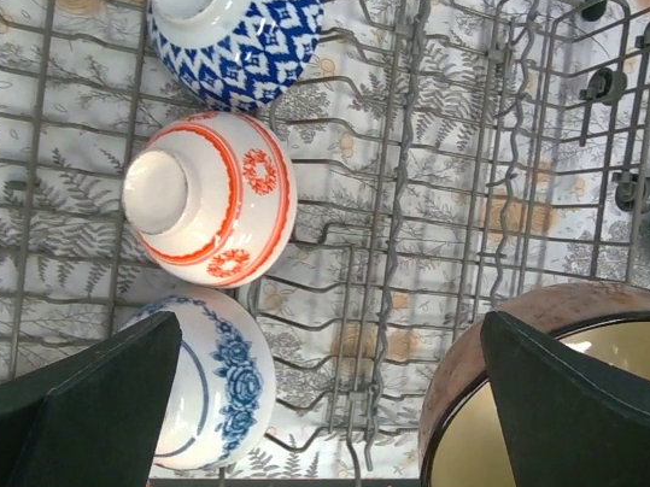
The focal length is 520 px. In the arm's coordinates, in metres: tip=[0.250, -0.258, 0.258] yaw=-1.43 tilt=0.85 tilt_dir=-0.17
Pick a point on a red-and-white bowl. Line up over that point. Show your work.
Red-and-white bowl: pixel (211, 197)
Spot straight below the gripper: (244, 264)
Error right in the image ≈ -0.019 m
Error up in the image ≈ 0.038 m
Image right, in the arm's axes = (cos(yaw), sin(yaw)) = (cos(-1.43), sin(-1.43)) = (0.140, -0.990)
Image up, in the arm's axes = (-sin(yaw), cos(yaw)) = (0.990, 0.140)
Move = error right * image right + error up * image up = -0.019 * (0.140, -0.990) + 0.038 * (0.990, 0.140) = (0.035, 0.024) m
Target = tip + move = (0.250, -0.258) + (0.035, 0.024) = (0.285, -0.234) m
Length of the move = sqrt(0.035^2 + 0.024^2) = 0.042 m
Already lined up (within 0.02 m)? 0.042 >= 0.02, so no
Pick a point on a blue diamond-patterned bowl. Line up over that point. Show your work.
Blue diamond-patterned bowl: pixel (239, 24)
Spot straight below the gripper: (244, 264)
Error right in the image ≈ -0.002 m
Error up in the image ≈ 0.133 m
Image right, in the arm's axes = (cos(yaw), sin(yaw)) = (cos(-1.43), sin(-1.43)) = (0.140, -0.990)
Image up, in the arm's axes = (-sin(yaw), cos(yaw)) = (0.990, 0.140)
Move = error right * image right + error up * image up = -0.002 * (0.140, -0.990) + 0.133 * (0.990, 0.140) = (0.131, 0.021) m
Target = tip + move = (0.250, -0.258) + (0.131, 0.021) = (0.381, -0.237) m
Length of the move = sqrt(0.131^2 + 0.021^2) = 0.133 m
Already lined up (within 0.02 m)? 0.133 >= 0.02, so no
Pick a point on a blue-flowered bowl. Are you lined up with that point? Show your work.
Blue-flowered bowl: pixel (214, 377)
Spot straight below the gripper: (244, 264)
Error right in the image ≈ -0.020 m
Error up in the image ≈ -0.062 m
Image right, in the arm's axes = (cos(yaw), sin(yaw)) = (cos(-1.43), sin(-1.43)) = (0.140, -0.990)
Image up, in the arm's axes = (-sin(yaw), cos(yaw)) = (0.990, 0.140)
Move = error right * image right + error up * image up = -0.020 * (0.140, -0.990) + (-0.062) * (0.990, 0.140) = (-0.064, 0.011) m
Target = tip + move = (0.250, -0.258) + (-0.064, 0.011) = (0.186, -0.247) m
Length of the move = sqrt((-0.064)^2 + 0.011^2) = 0.065 m
Lined up (within 0.02 m)? 0.065 >= 0.02, so no
